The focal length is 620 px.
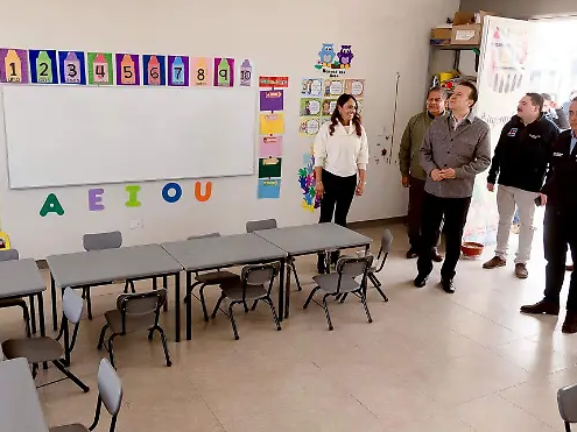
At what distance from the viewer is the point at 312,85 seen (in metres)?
7.25

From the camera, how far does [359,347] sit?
15.3ft

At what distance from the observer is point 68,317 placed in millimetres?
3572

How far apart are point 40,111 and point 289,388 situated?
3.59m

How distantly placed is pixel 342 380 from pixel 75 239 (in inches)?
131

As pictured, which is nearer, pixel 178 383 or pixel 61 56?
pixel 178 383

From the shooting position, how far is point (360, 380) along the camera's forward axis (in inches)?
164

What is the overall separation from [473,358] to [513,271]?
2.29 metres

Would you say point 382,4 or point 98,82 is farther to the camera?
point 382,4

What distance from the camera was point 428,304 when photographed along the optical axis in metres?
5.58

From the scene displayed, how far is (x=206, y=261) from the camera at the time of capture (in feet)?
14.8

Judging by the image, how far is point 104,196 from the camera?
623cm

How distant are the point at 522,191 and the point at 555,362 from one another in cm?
225

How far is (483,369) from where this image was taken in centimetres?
437

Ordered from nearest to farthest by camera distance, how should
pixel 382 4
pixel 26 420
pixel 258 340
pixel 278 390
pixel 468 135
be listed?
pixel 26 420
pixel 278 390
pixel 258 340
pixel 468 135
pixel 382 4

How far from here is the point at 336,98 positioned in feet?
24.4

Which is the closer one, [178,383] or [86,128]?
[178,383]

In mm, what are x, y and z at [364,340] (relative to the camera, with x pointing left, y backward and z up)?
(-578, -4802, -977)

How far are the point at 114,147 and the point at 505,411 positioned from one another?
4.29m

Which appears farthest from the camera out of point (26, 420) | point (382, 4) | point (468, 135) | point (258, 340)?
point (382, 4)

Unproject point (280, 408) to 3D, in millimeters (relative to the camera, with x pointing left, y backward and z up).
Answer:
(56, -3765, -1193)

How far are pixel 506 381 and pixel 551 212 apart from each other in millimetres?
1556

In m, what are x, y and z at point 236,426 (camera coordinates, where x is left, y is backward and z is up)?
(0.31, -3.53, -1.23)
